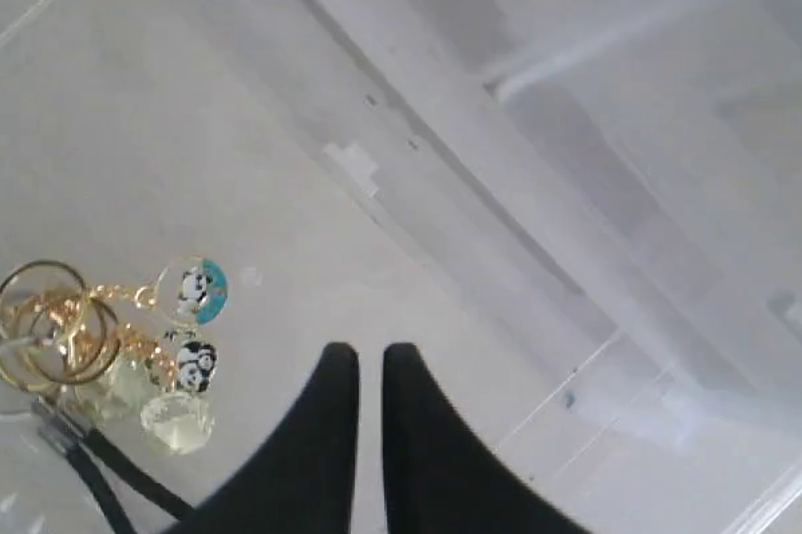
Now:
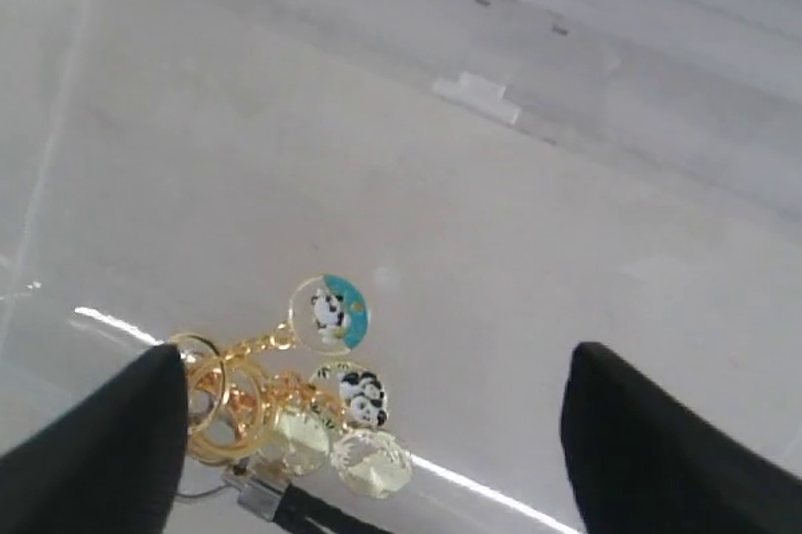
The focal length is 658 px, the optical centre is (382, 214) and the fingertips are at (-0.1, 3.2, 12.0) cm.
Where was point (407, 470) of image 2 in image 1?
[206, 435]
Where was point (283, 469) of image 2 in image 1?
[91, 411]
